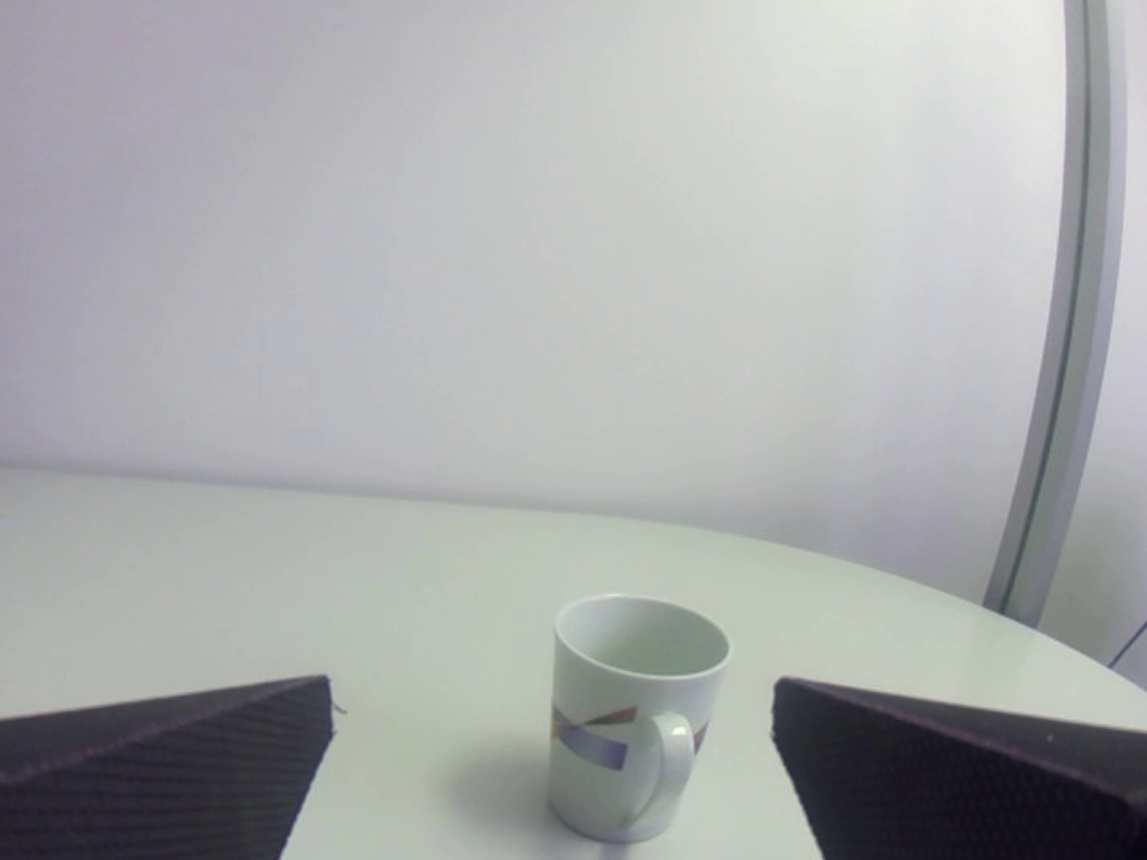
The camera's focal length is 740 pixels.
Quick check: width of the cup @ (622, 777)? Give it in millimetres. Use a full sentence.
Measured across, the cup @ (622, 777) comes to 67 mm.
